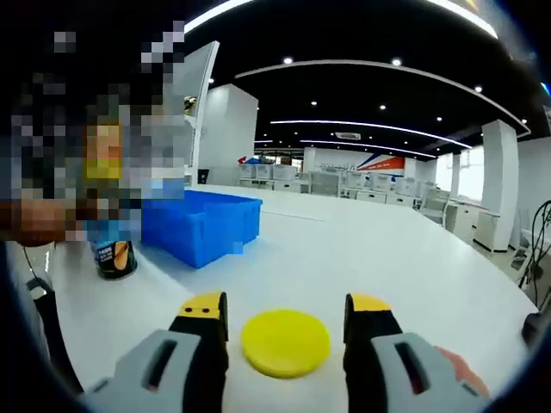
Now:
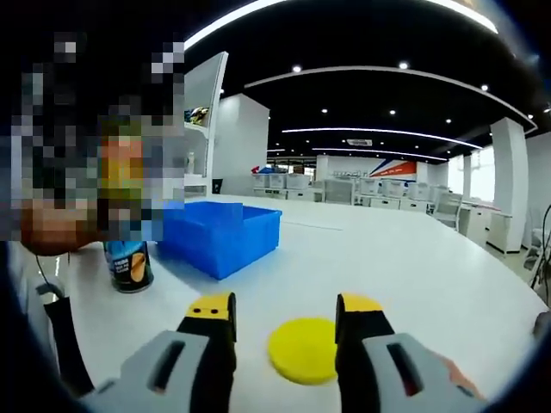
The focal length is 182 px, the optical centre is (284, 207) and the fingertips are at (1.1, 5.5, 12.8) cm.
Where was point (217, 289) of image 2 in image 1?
[196, 279]
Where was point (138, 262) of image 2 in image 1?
[121, 250]
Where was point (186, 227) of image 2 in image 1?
[166, 216]
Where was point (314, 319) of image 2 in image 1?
[295, 311]
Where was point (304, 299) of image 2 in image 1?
[284, 290]
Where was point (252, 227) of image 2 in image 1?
[232, 216]
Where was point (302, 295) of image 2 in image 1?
[282, 286]
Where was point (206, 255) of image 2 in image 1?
[185, 245]
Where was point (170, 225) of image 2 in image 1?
[149, 214]
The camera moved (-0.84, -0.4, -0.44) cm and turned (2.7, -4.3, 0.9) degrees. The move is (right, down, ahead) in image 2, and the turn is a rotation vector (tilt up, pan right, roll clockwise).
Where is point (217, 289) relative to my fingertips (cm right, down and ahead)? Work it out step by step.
Match in image 1: (196, 279)
Lens distortion: too large to triangulate
Depth: about 19.5 cm
Right of the camera: about -8.2 cm
Down from the camera: about 10.0 cm
Offset = (right, down, depth) - fingertips = (-8.2, 10.0, 19.5) - (1.1, 5.5, 12.8) = (-9.3, 4.5, 6.7) cm
Between the fingers? no
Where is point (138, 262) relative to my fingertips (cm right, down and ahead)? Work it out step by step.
Match in image 1: (121, 250)
Lens distortion: too large to triangulate
Depth: about 16.2 cm
Right of the camera: about -17.9 cm
Down from the camera: about 6.8 cm
Offset = (right, down, depth) - fingertips = (-17.9, 6.8, 16.2) - (1.1, 5.5, 12.8) = (-19.0, 1.3, 3.4) cm
Between the fingers? no
